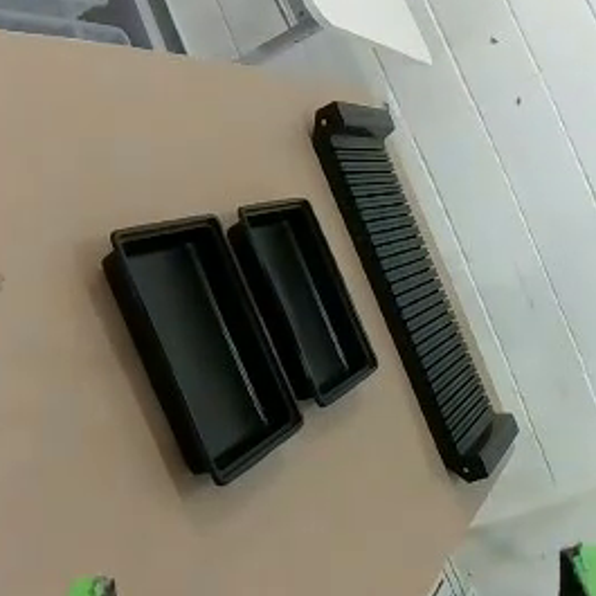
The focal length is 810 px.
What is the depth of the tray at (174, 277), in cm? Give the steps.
True size ≈ 19.0 cm
Opposite edges: (153, 225), (252, 464)
Size in pixels = sqrt((252 - 153)^2 + (464 - 225)^2) = 259 px
Depth = focal length * true size / size in pixels = 810 * 19.0 / 259 = 59.4 cm
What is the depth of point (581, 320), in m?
2.104
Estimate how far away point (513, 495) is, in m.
2.208
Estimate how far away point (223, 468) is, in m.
0.564
